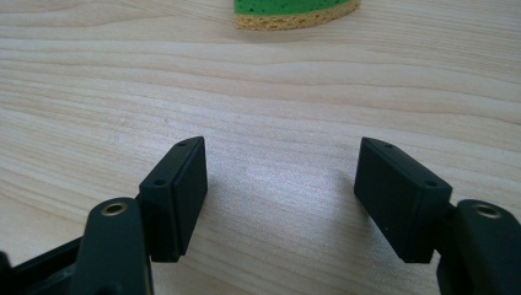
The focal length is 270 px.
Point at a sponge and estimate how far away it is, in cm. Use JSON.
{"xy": [263, 15], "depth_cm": 14.5}
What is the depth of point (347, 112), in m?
0.126
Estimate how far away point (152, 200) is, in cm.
6.4
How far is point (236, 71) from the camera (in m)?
0.138
